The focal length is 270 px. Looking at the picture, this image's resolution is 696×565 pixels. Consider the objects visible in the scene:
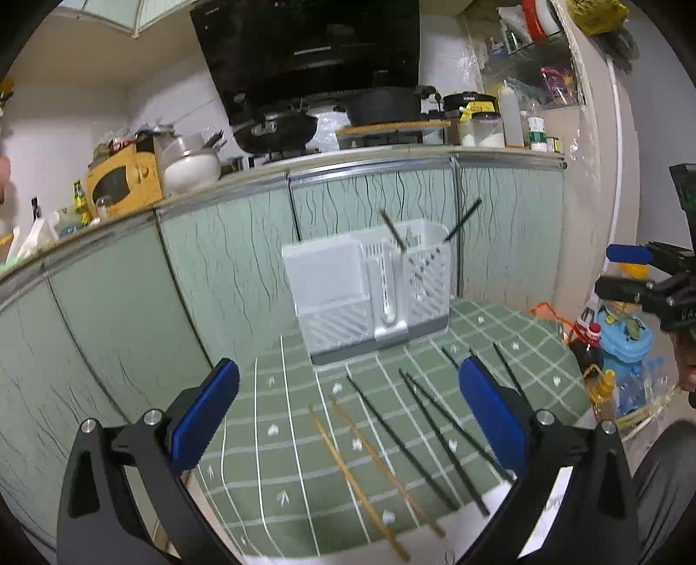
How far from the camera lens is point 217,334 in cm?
84.9

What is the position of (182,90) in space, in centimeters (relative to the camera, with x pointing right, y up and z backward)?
(-88.6, 105.9, -92.5)

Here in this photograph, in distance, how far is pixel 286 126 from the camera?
76.0 cm

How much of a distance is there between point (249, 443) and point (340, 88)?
1.289 m

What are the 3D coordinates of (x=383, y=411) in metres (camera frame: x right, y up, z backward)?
(0.046, -0.158, -0.315)

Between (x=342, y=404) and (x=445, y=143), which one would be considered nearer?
(x=342, y=404)

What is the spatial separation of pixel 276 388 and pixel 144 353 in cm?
49.2

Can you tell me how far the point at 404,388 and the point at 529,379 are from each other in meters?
0.188

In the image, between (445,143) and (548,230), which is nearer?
(548,230)

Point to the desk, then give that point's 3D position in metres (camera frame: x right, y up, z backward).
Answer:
(270,470), at (-0.089, -0.210, -0.247)

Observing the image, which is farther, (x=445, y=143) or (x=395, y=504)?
(x=445, y=143)

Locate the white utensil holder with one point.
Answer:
(366,291)

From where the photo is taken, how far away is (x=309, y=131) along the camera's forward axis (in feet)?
2.802

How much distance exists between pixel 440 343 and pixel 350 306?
0.172 m

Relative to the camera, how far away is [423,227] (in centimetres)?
43.5

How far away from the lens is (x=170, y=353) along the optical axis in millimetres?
688

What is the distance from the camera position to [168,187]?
64.3 cm

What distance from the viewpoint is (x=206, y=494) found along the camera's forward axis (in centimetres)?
23.5

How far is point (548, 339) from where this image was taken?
0.358 metres
